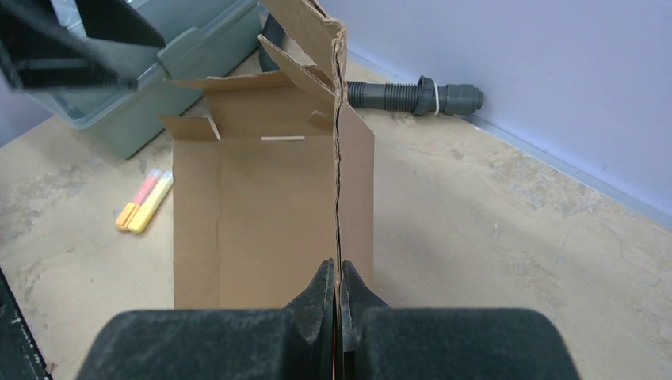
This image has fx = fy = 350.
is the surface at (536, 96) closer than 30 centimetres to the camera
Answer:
no
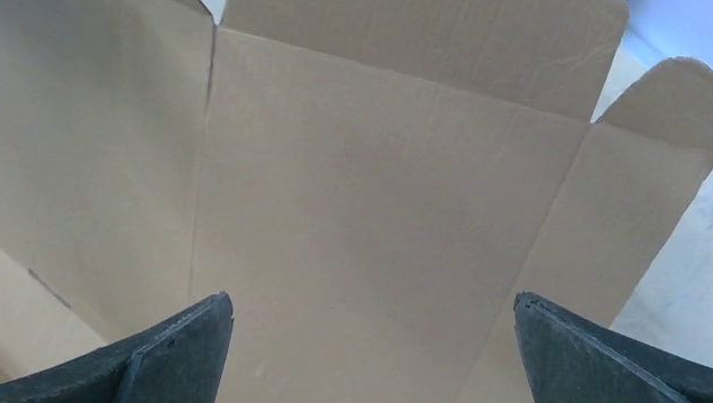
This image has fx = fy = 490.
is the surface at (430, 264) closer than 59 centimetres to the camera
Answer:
yes
